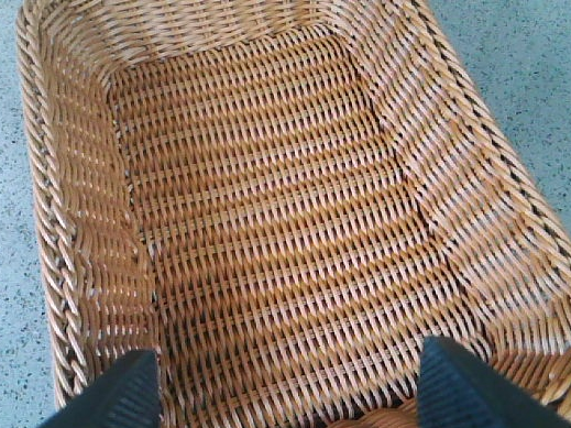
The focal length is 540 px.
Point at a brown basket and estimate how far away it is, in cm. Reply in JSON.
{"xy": [285, 193], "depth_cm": 33.4}
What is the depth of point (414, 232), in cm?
32.3
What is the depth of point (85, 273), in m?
0.263
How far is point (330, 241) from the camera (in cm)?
32.0
